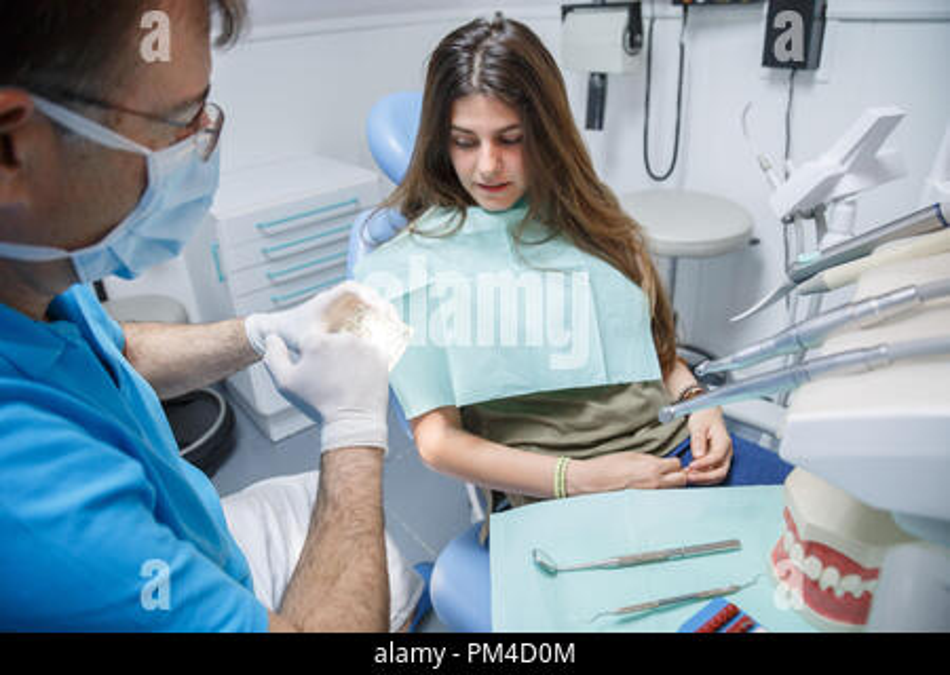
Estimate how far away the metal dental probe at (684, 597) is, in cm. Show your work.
Endpoints: (589, 620), (756, 582)
True size: about 18.2 cm
Size in the image = sqrt((756 - 589)^2 + (620 - 582)^2) = 171 px
Focal length: about 610 px
Depth = focal length * true size / size in the image = 610 * 18.2 / 171 = 64.9 cm
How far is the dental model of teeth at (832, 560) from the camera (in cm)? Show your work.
Endpoints: (787, 475), (911, 539)
True size: about 12.9 cm
Size in the image = sqrt((911 - 787)^2 + (539 - 475)^2) = 140 px
Depth = focal length * true size / size in the image = 610 * 12.9 / 140 = 56.2 cm
